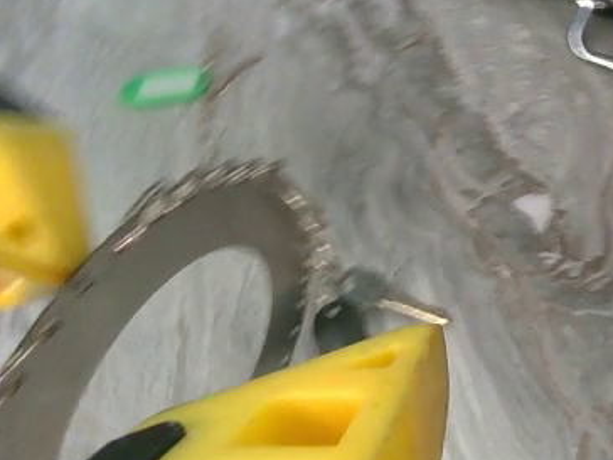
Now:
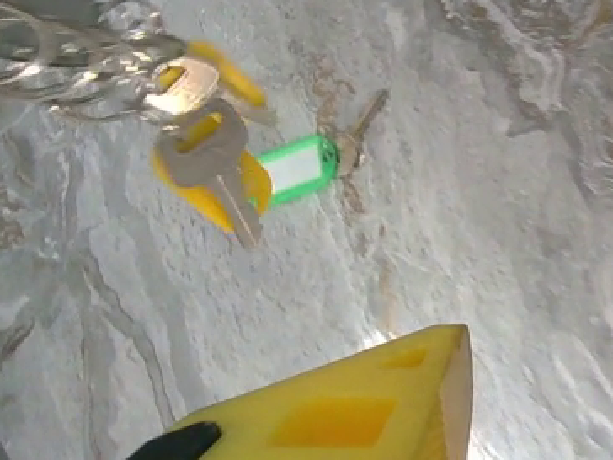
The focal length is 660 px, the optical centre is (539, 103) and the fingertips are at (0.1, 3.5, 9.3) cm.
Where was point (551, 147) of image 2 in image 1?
[361, 101]
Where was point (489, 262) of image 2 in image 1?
[295, 158]
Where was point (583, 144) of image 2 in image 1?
[383, 102]
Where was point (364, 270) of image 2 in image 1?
[199, 153]
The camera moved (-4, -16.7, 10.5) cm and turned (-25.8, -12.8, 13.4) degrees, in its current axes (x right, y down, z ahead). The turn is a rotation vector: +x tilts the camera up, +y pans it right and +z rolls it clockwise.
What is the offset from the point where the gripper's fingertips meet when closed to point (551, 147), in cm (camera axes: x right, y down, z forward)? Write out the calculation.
Same point in image 1: (361, 101)
Lens distortion: small
Corrected for the turn = (361, 101) rotated by (25.8, 12.8, -13.4) degrees = (472, -182)
Parallax in y = -182 - 147 = -329 px
Pixels from centre = -182 - 103 = -285 px
Depth = (focal length · move down - pixels from centre · move ahead) / parallax = (660 · (-16.7) - (-285) · 10.5) / (-329) = (-11022 - (-2992.5)) / (-329) = -8029.5 / (-329) = 24.4 cm
Right of the camera = (x - centre x) · depth / focal length = (551 - 539) · 24.4 / 660 = 0.4 cm
Down from the camera = (y - centre y) · depth / focal length = (147 - 103) · 24.4 / 660 = 1.6 cm
From the fingertips = (right, down, depth) - fingertips = (0.4, 1.6, 24.4) - (0.1, 3.5, 9.3) = (0.3, -1.9, 15.1) cm
Between the fingers? no
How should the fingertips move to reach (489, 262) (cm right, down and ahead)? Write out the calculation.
Same point in image 1: (295, 158)
Lens distortion: small
Corrected for the turn = (295, 158) rotated by (25.8, 12.8, -13.4) degrees = (429, -104)
Parallax in y = -104 - 262 = -366 px
Pixels from centre = -104 - 103 = -207 px
Depth = (focal length · move down - pixels from centre · move ahead) / parallax = (660 · (-16.7) - (-207) · 10.5) / (-366) = (-11022 - (-2173.5)) / (-366) = -8848.5 / (-366) = 24.2 cm
Right of the camera = (x - centre x) · depth / focal length = (489 - 539) · 24.2 / 660 = -1.8 cm
Down from the camera = (y - centre y) · depth / focal length = (262 - 103) · 24.2 / 660 = 5.8 cm
From the fingertips = (right, down, depth) - fingertips = (-1.8, 5.8, 24.2) - (0.1, 3.5, 9.3) = (-1.9, 2.3, 14.9) cm
Between the fingers? no
